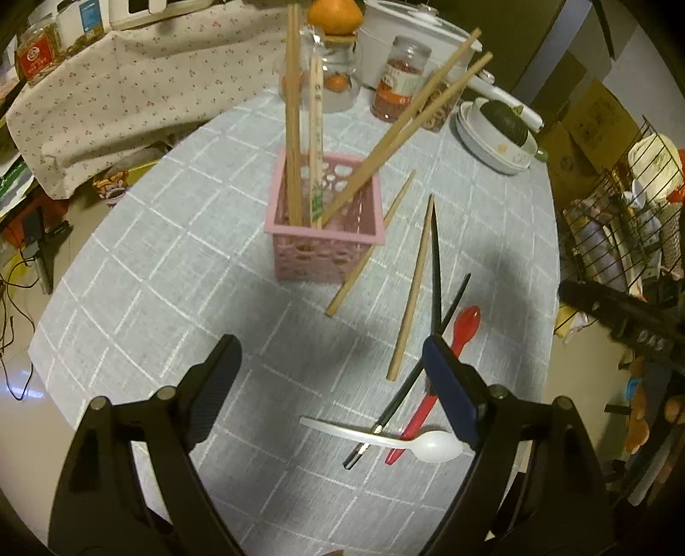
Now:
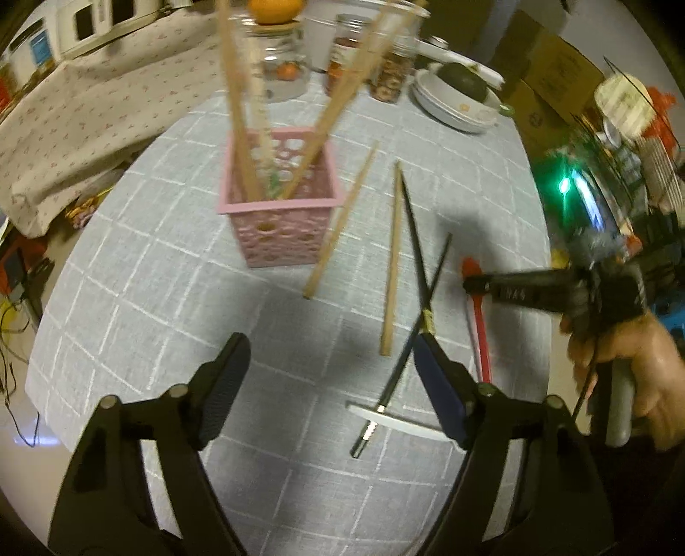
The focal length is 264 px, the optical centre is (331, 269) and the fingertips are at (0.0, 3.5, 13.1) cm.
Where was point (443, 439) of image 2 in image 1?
[434, 458]
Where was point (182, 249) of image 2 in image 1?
[213, 248]
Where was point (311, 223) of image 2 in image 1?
[347, 251]
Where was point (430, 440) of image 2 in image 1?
[418, 461]
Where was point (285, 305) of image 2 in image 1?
[306, 318]
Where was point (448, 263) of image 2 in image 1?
[462, 302]
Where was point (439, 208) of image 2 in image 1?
[464, 246]
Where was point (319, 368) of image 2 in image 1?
[329, 382]
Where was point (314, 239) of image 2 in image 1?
[346, 265]
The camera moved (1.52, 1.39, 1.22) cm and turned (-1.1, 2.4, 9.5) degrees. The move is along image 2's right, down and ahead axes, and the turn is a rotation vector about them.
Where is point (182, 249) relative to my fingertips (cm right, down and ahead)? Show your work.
Same point in image 1: (213, 248)
Lens distortion: too large to triangulate
Depth by eye ~ 22.6 cm
Right of the camera ~ -14.4 cm
Down from the camera ~ -1.9 cm
From the fingertips = (right, down, depth) - fingertips = (-14.4, -1.9, 22.6) - (0.0, 3.5, 13.1) = (-14.4, -5.4, 9.5) cm
Between the fingers? no
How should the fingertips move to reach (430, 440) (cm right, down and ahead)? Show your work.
Same point in image 1: (418, 461)
Lens distortion: too large to triangulate
Depth by eye ~ 18.7 cm
Right of the camera ~ 8.9 cm
Down from the camera ~ 15.3 cm
From the fingertips = (right, down, depth) - fingertips = (8.9, 15.3, 18.7) - (0.0, 3.5, 13.1) = (8.9, 11.8, 5.6) cm
Between the fingers? no
